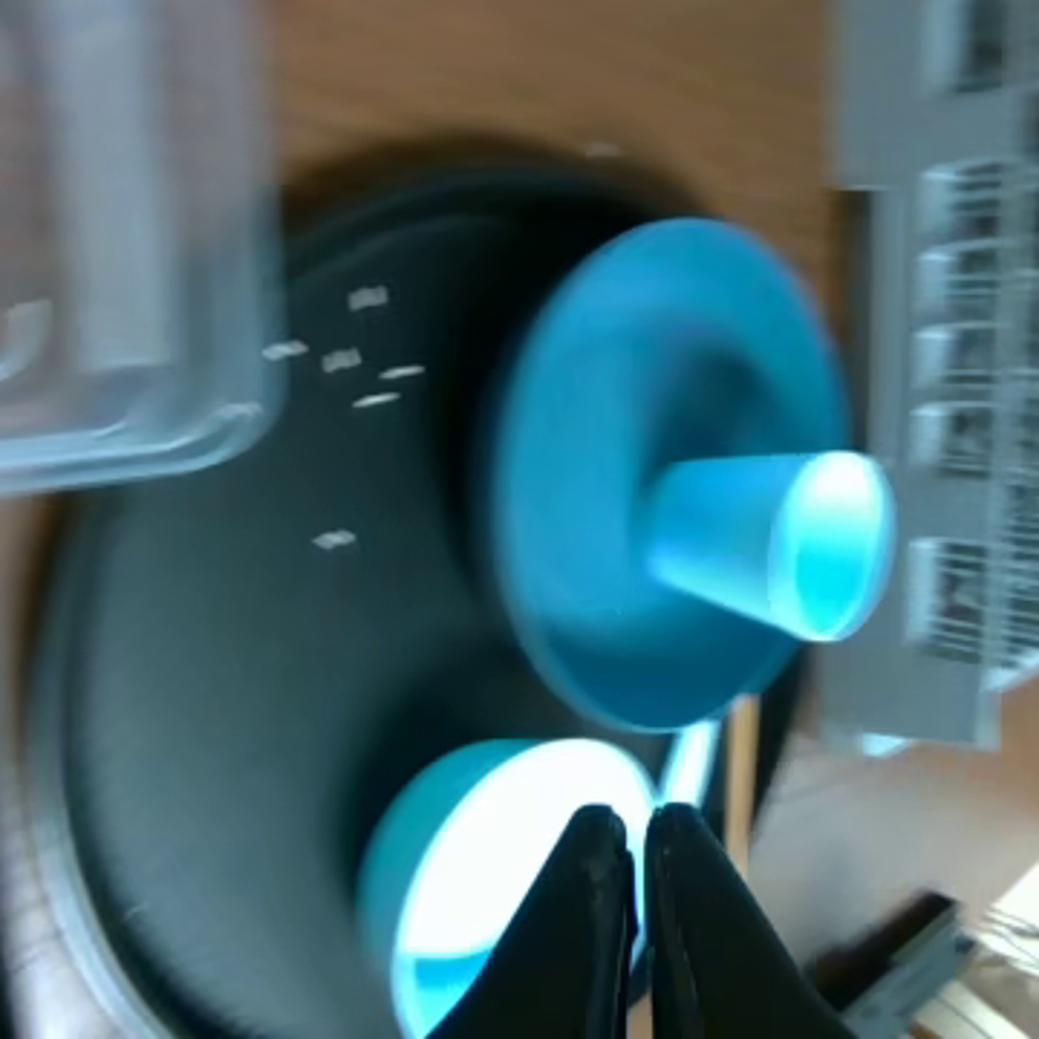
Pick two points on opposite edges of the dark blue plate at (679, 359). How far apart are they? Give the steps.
Actual size ≈ 19.9 cm
Opposite edges: (601, 717), (719, 223)
Size in pixels = √((719 − 601)² + (717 − 223)²) = 508 px
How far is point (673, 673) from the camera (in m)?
0.41
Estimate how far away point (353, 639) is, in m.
0.32
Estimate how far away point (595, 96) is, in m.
0.38
